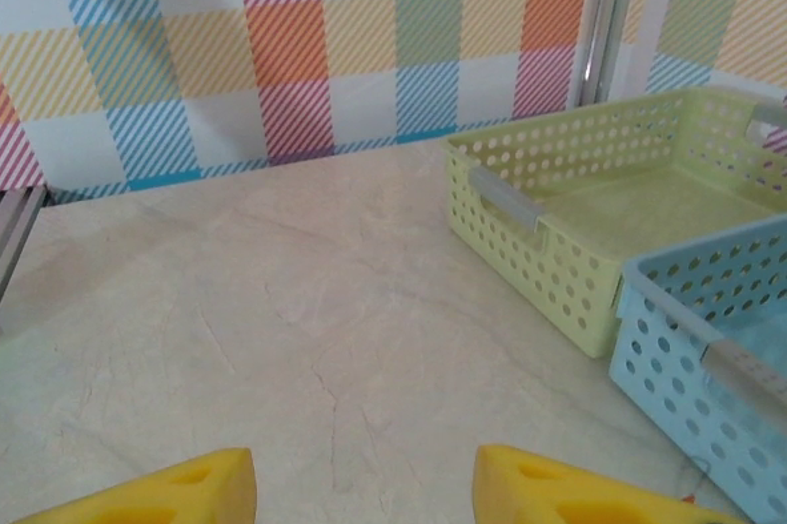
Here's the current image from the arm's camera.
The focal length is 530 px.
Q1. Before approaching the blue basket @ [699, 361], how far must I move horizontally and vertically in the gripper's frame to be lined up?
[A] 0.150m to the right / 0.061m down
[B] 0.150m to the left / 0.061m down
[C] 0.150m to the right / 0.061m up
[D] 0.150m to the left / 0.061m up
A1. [A]

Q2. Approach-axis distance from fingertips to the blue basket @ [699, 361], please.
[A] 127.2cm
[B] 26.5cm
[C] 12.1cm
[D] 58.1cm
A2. [C]

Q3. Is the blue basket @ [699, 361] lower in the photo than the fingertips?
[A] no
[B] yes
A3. [A]

